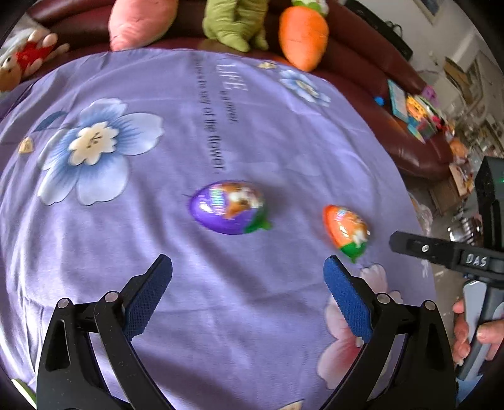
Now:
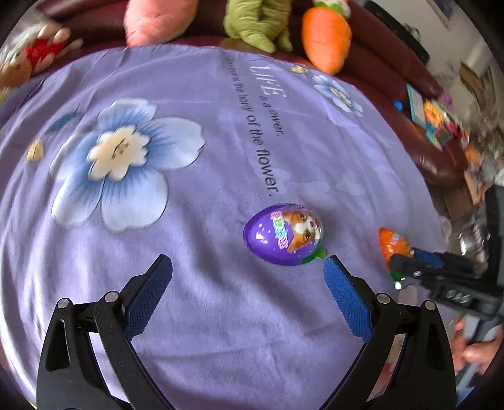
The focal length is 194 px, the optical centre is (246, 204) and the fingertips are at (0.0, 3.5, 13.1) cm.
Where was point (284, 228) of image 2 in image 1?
[222, 197]
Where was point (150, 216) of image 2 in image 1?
[114, 192]
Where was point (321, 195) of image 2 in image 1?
[269, 173]
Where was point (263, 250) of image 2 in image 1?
[206, 219]
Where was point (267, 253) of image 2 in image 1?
[209, 222]
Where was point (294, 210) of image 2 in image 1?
[233, 182]
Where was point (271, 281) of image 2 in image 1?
[212, 247]
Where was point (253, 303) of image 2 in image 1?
[194, 266]
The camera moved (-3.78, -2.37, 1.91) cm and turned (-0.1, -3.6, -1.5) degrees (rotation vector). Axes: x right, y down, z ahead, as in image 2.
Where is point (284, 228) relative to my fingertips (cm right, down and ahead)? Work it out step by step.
Match in image 1: (222, 197)
Lens distortion: small
Corrected for the turn = (222, 197) rotated by (0.1, 3.6, 1.5) degrees = (234, 196)
Shift in x = 234 - 284 = -50 px
Pixels from centre = 234 - 246 = -12 px
Depth = (focal length × move right - pixels from centre × move ahead) / shift = (194 × (-3.78) - (-12) × 1.91) / (-50) = (-733.32 - (-22.92)) / (-50) = -710.4 / (-50) = 14.2 cm
Right of the camera = (x - centre x) × depth / focal length = (284 - 246) × 14.2 / 194 = 2.8 cm
Down from the camera = (y - centre y) × depth / focal length = (228 - 204) × 14.2 / 194 = 1.8 cm
Offset = (right, down, depth) - fingertips = (2.8, 1.8, 14.2) - (0.0, 3.5, 13.1) = (2.8, -1.7, 1.1) cm
Would the fingertips close on that exact spot? no
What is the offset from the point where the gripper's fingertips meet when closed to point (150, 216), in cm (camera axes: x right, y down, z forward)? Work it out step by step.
Match in image 1: (114, 192)
Lens distortion: too large to triangulate
Depth by eye ≈ 13.6 cm
Right of the camera ≈ -7.3 cm
Down from the camera ≈ 0.9 cm
Offset = (right, down, depth) - fingertips = (-7.3, 0.9, 13.6) - (0.0, 3.5, 13.1) = (-7.3, -2.6, 0.5) cm
Would the fingertips close on that exact spot? no
